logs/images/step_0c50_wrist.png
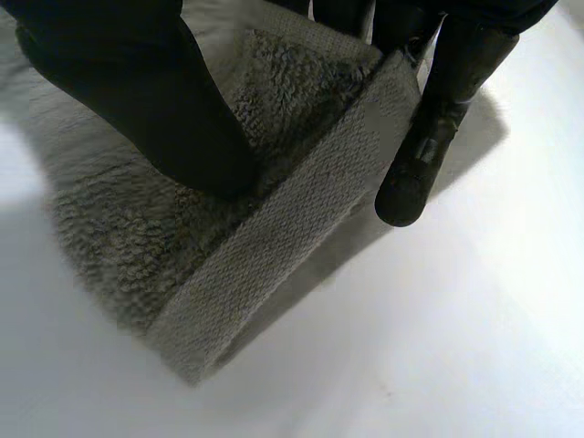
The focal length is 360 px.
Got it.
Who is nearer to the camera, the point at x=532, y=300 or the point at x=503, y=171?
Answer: point at x=532, y=300
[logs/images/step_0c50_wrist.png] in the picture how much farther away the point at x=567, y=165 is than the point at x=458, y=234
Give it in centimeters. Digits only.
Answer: 10.8
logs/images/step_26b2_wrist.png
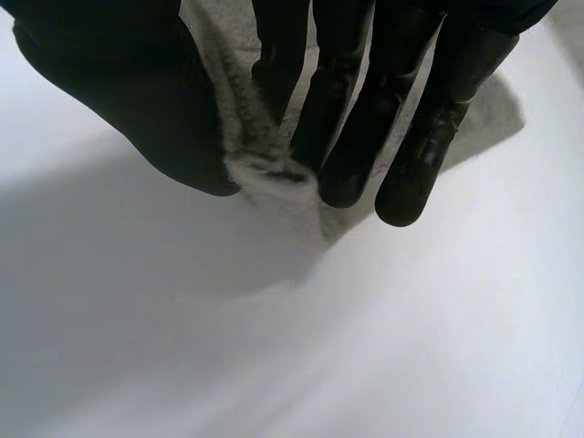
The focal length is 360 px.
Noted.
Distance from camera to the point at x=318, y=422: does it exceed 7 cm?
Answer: yep
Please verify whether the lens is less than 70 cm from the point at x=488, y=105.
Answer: yep
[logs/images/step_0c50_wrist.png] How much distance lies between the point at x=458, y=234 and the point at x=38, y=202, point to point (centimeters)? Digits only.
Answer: 20.2
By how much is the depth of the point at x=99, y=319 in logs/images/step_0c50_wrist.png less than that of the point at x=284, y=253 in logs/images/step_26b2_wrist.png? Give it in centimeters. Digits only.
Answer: 5.0
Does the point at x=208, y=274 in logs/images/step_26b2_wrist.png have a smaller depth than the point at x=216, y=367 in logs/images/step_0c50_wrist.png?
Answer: nope
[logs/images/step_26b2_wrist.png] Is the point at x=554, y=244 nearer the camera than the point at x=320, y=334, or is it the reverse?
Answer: point at x=320, y=334
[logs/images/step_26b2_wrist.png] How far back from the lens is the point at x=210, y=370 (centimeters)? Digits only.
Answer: 14.1
